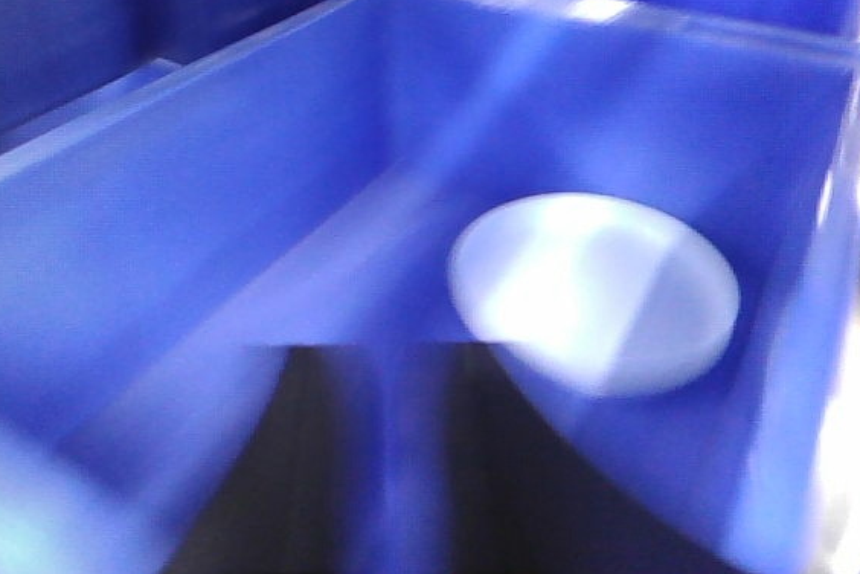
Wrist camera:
<question>If this photo were placed immediately to the left of another photo, would the white plate at (593, 290) be closer to the join than to this photo's outer edge?</question>
<answer>Yes</answer>
<question>Swinging the camera to the right, is the white plate at (593, 290) lost from view later or earlier than the middle of the current shot?</question>
<answer>Later</answer>
